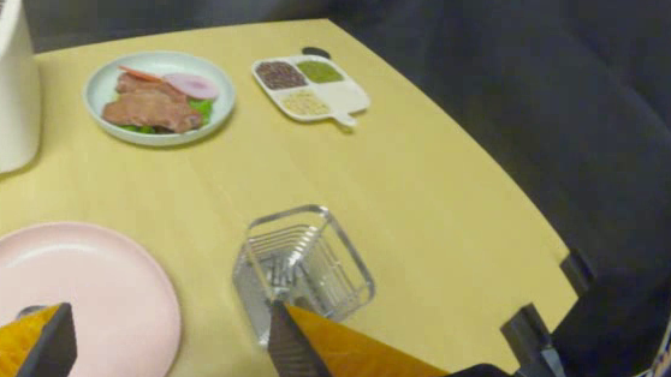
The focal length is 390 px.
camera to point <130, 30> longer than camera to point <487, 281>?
Yes.

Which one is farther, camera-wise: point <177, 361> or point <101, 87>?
Point <101, 87>.

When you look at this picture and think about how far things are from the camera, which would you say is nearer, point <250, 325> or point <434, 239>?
Point <250, 325>.

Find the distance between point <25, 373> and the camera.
Approx. 71mm.

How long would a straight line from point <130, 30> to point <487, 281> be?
Approx. 782mm.

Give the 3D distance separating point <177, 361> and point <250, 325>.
Approx. 74mm.

